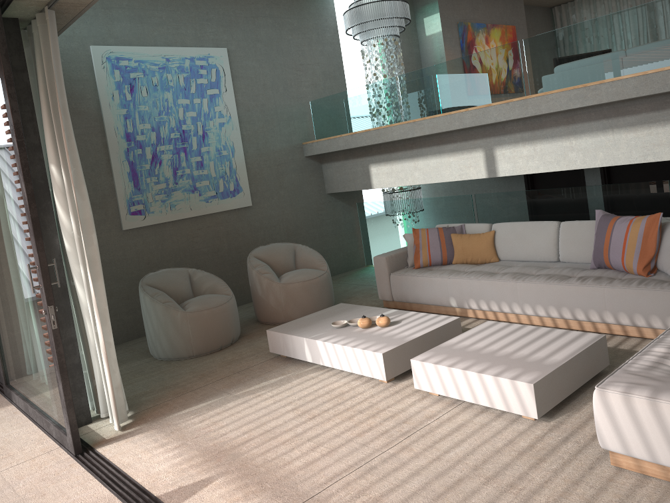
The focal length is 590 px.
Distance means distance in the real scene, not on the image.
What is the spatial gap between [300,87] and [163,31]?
81.8 inches

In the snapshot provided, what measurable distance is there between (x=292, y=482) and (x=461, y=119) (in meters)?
4.24

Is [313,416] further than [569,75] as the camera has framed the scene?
No

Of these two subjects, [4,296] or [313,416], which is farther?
[4,296]

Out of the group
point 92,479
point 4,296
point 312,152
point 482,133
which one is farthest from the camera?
point 312,152

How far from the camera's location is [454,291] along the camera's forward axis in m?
5.53

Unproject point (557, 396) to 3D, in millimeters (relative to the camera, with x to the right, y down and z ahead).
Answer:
(1278, 826, 3461)

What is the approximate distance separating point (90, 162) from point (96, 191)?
33cm

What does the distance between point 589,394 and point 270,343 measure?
2653mm

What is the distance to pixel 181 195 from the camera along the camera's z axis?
275 inches

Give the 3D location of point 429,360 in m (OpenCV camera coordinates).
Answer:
(0.61, 0.71, 3.89)

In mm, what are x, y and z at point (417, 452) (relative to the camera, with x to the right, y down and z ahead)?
(443, 1080, 3275)

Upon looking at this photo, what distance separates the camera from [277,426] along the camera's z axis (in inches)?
152

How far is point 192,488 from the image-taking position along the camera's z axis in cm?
328

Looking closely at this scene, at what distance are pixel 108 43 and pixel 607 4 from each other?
10.1 metres

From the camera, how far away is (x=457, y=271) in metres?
5.70

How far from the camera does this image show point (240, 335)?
6203 millimetres

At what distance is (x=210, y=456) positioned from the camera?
11.8 ft

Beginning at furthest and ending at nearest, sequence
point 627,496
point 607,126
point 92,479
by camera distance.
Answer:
point 607,126, point 92,479, point 627,496

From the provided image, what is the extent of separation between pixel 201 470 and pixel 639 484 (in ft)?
7.37

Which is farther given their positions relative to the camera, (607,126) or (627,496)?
(607,126)

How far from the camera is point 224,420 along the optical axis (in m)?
4.10

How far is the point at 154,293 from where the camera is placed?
18.7 ft
